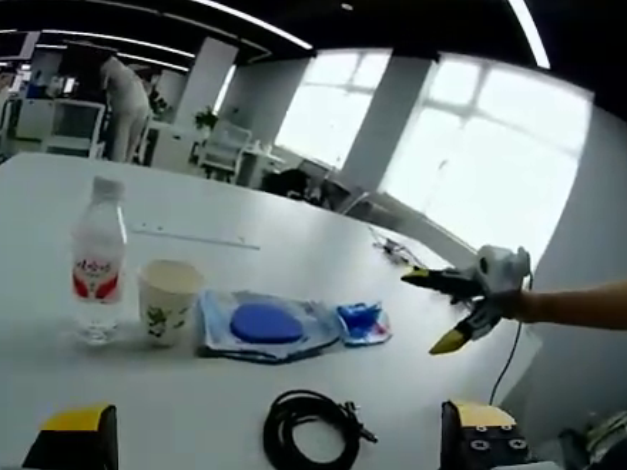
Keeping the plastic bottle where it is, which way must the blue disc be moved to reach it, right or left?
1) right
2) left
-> 2
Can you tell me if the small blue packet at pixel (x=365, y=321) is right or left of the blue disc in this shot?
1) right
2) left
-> 1
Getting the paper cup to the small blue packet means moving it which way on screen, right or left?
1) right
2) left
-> 1
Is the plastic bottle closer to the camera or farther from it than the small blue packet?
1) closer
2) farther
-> 1
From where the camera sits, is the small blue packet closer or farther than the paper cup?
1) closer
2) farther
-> 2
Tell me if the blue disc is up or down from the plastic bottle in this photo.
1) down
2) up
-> 1
